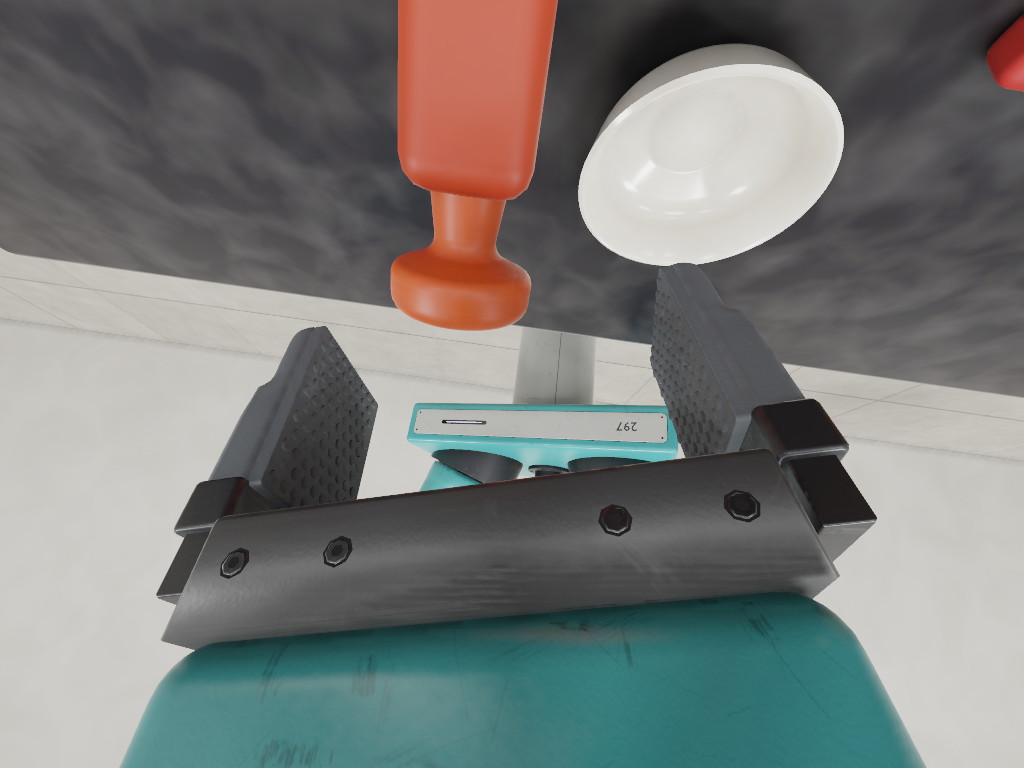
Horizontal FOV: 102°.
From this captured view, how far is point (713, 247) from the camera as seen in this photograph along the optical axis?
0.774ft

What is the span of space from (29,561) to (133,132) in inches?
127.67

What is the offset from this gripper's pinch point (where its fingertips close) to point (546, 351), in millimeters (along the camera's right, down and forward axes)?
(74, -54, 713)

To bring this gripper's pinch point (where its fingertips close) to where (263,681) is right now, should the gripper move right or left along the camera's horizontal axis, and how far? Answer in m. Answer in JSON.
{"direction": "left", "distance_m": 0.028}

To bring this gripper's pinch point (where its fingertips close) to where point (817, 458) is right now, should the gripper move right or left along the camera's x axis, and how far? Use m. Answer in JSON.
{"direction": "right", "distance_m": 0.055}

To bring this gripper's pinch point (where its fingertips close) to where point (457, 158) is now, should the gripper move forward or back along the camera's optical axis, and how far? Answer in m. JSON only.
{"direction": "back", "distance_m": 0.057}

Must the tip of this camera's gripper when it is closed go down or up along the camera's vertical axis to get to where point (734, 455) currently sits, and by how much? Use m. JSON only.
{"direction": "down", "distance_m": 0.023}

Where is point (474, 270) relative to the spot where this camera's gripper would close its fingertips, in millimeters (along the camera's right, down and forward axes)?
(-4, -11, -45)

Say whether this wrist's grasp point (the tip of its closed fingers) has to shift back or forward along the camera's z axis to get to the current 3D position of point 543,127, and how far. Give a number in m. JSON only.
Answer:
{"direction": "forward", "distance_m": 0.094}

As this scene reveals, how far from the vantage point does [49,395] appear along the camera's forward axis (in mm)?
2548

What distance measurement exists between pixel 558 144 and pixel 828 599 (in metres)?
3.165

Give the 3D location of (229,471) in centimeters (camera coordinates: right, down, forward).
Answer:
(-6.0, 1.9, 8.9)

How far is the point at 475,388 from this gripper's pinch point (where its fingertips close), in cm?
263.4

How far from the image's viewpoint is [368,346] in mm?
2406

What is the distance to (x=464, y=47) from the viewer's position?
6.6 cm

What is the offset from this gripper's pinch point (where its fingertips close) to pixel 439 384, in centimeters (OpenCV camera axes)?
(-47.3, 1.5, 261.6)

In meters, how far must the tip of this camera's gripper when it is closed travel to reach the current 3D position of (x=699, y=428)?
0.063

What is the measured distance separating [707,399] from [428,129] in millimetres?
75

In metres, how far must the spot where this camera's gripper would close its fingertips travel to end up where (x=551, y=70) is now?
0.154

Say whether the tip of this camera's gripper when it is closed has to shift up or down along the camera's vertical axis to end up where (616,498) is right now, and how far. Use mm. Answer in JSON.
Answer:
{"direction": "down", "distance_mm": 29}
